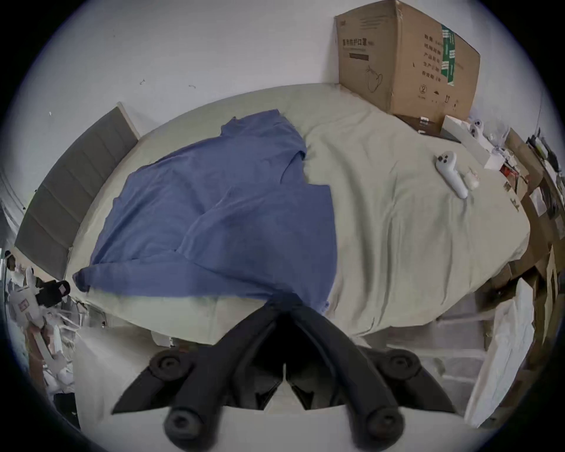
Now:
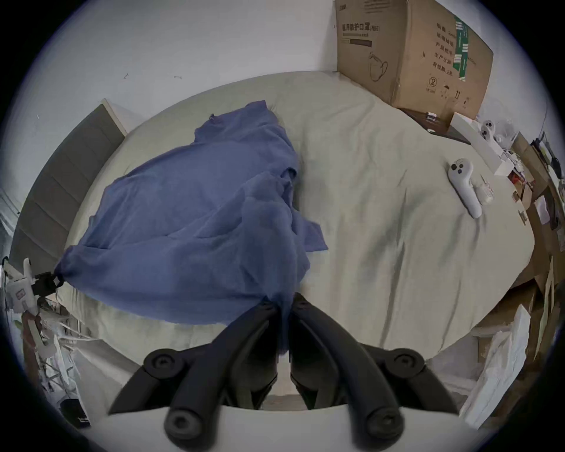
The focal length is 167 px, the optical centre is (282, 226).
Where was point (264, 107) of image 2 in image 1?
[278, 113]
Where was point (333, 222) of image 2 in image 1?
[335, 202]
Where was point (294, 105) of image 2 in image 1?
[301, 114]
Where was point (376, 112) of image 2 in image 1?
[373, 119]
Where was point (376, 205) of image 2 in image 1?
[370, 190]
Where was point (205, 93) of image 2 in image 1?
[217, 102]
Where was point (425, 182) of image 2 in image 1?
[414, 174]
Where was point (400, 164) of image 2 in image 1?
[392, 160]
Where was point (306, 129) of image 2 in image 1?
[312, 134]
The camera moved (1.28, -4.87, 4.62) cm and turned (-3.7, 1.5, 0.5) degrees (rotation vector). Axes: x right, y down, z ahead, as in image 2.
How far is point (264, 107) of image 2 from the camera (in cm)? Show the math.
Same point in image 1: (278, 113)
Lens distortion: too large to triangulate
Depth by eye ≈ 35.0 cm
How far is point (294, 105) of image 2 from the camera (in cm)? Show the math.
Same point in image 1: (301, 114)
Lens distortion: too large to triangulate
Depth by eye ≈ 37.8 cm
